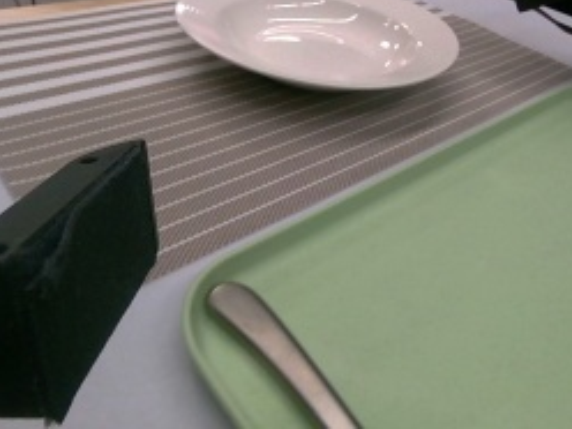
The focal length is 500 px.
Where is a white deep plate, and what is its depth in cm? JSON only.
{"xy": [321, 31], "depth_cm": 43.9}
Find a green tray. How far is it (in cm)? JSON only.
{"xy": [460, 296], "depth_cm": 22.3}
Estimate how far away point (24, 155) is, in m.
0.259
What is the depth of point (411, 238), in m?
0.248
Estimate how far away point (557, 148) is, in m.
0.340
